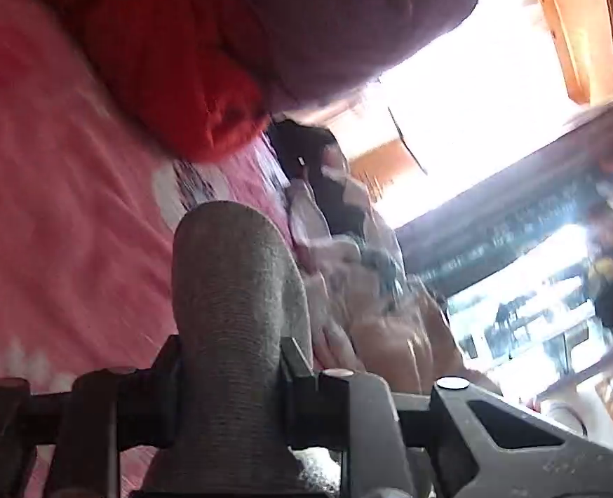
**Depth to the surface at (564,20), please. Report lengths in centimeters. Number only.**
314.1

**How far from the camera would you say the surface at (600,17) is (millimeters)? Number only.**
2442

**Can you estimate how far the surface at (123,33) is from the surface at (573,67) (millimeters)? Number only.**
3719

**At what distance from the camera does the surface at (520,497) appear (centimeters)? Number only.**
6.2

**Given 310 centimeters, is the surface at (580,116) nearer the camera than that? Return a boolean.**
true

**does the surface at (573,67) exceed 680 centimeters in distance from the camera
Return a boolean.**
false

